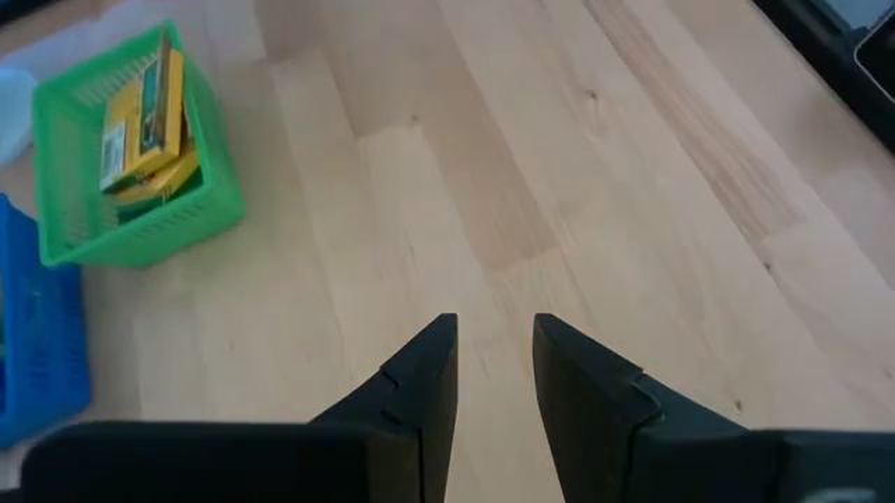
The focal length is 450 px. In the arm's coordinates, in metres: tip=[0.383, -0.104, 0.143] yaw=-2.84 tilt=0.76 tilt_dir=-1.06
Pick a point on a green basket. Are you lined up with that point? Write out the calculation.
Green basket: pixel (86, 238)
Spot straight below the gripper: (525, 393)
Offset right in the picture ≈ -0.275 m
Offset up in the picture ≈ 0.098 m
Picture right, in the arm's axes = (cos(yaw), sin(yaw)) = (cos(-2.84), sin(-2.84)) = (-0.955, -0.297)
Picture up, in the arm's axes = (-sin(yaw), cos(yaw)) = (0.297, -0.955)
Move = offset right · picture right + offset up · picture up = -0.275 · (-0.955, -0.297) + 0.098 · (0.297, -0.955) = (0.292, -0.012) m
Goal = tip + move = (0.383, -0.104) + (0.292, -0.012) = (0.675, -0.116) m
Length of the move = √(0.292² + (-0.012)²) = 0.292 m
Lined up (within 0.02 m)? 0.292 ≥ 0.02, so no
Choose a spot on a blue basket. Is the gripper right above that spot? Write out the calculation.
Blue basket: pixel (45, 372)
Spot straight below the gripper: (525, 393)
Offset right in the picture ≈ -0.280 m
Offset up in the picture ≈ 0.014 m
Picture right, in the arm's axes = (cos(yaw), sin(yaw)) = (cos(-2.84), sin(-2.84)) = (-0.955, -0.297)
Picture up, in the arm's axes = (-sin(yaw), cos(yaw)) = (0.297, -0.955)
Move = offset right · picture right + offset up · picture up = -0.280 · (-0.955, -0.297) + 0.014 · (0.297, -0.955) = (0.272, 0.070) m
Goal = tip + move = (0.383, -0.104) + (0.272, 0.070) = (0.655, -0.034) m
Length of the move = √(0.272² + 0.070²) = 0.281 m
Lined up (within 0.02 m)? 0.281 ≥ 0.02, so no
